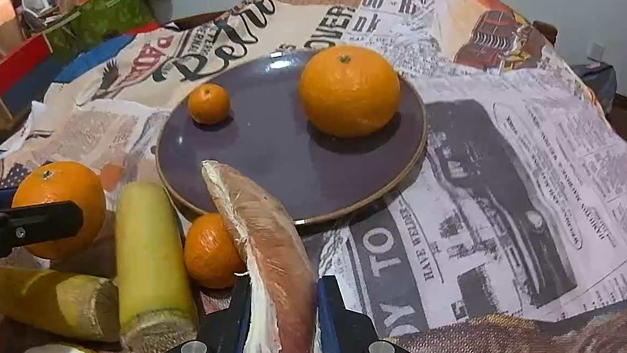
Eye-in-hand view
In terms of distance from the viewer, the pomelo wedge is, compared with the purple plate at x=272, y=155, closer.
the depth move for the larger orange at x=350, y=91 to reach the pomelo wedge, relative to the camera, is closer
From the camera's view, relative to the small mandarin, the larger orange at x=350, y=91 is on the right.
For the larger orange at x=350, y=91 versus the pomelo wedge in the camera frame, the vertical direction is up.
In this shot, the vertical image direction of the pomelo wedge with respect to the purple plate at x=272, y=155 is down.
